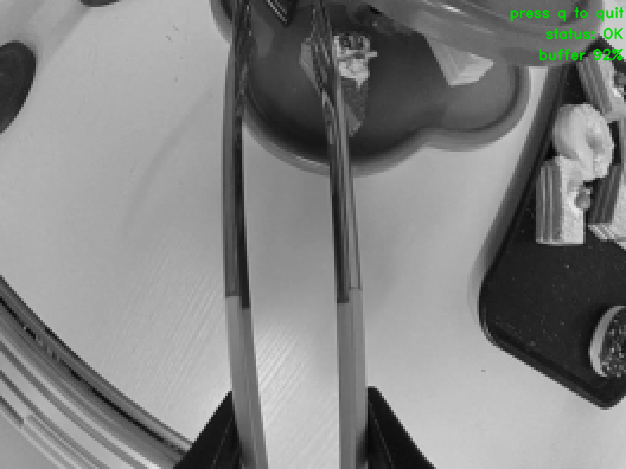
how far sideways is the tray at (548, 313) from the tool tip 21 centimeters right
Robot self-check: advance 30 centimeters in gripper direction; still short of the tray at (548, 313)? nope
